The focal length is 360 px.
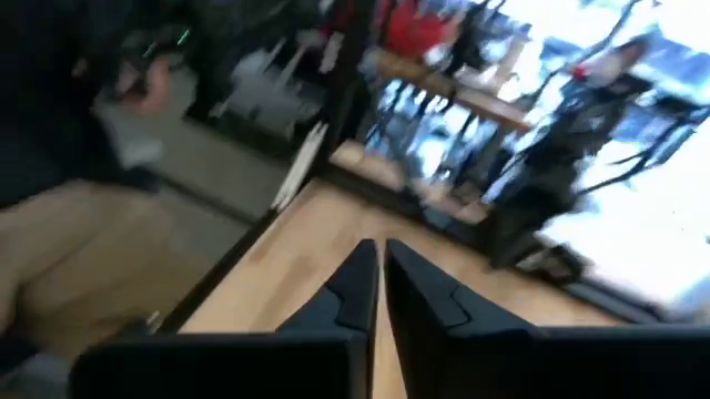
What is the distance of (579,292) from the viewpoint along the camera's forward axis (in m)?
0.64

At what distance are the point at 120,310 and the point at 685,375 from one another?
0.47 meters

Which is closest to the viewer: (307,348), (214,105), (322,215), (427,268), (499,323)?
(307,348)

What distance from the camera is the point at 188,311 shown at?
0.40m

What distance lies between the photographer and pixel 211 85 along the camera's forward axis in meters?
0.65

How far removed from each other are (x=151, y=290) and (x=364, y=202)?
0.37 meters

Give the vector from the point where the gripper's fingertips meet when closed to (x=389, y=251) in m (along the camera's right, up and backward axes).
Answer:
(-0.001, 0.004, 0.012)

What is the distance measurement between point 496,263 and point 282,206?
335mm

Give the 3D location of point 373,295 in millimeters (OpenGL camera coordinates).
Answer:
(4, -20, -72)

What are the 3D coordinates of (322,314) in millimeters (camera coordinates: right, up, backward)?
(-5, -21, -63)

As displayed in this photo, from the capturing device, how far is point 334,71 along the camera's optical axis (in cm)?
55.8

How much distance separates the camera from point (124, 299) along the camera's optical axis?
0.41 meters

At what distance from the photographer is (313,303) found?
2.65 inches

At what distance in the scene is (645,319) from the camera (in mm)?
631

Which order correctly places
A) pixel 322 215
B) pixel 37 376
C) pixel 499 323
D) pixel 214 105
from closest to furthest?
pixel 499 323 < pixel 37 376 < pixel 322 215 < pixel 214 105

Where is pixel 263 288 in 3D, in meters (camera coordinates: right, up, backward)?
(-0.113, -0.118, -0.457)

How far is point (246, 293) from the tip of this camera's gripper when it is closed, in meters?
0.38

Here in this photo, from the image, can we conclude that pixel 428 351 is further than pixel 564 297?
No

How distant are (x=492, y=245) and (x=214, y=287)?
13.14 inches

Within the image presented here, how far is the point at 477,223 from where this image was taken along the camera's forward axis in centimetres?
69.9

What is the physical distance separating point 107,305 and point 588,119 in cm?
58.1

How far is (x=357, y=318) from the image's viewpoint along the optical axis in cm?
6.1

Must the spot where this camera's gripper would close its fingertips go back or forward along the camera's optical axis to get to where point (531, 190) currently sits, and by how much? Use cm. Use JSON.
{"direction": "forward", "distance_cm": 30.8}

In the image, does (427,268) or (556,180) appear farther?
(556,180)

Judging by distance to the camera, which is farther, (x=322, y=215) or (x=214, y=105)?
(x=214, y=105)

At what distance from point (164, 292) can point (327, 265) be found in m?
0.21

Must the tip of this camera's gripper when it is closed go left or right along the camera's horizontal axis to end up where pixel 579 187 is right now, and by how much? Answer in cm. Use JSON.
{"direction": "right", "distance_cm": 24.7}
